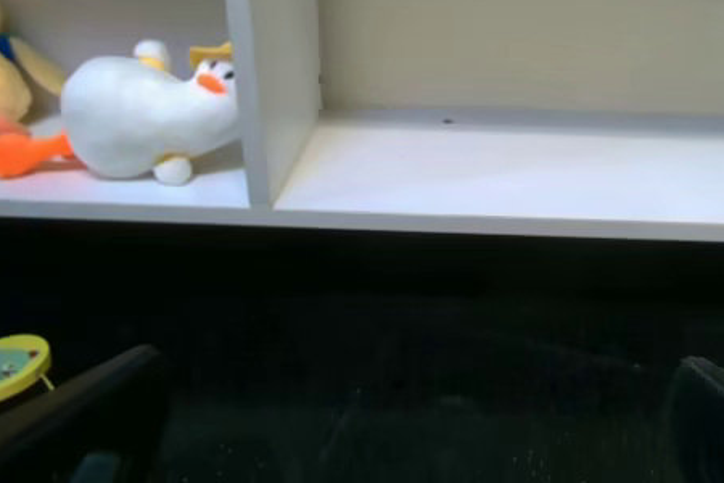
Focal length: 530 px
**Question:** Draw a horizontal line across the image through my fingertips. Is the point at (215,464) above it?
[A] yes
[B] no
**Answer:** B

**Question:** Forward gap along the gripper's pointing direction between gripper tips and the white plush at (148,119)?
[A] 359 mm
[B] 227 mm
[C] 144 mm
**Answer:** B

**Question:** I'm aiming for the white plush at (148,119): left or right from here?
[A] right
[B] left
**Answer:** B

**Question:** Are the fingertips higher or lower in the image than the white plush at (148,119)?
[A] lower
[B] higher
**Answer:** A

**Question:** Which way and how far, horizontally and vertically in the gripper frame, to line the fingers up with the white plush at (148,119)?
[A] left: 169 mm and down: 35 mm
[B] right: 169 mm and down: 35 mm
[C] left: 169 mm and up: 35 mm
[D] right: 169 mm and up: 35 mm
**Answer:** A

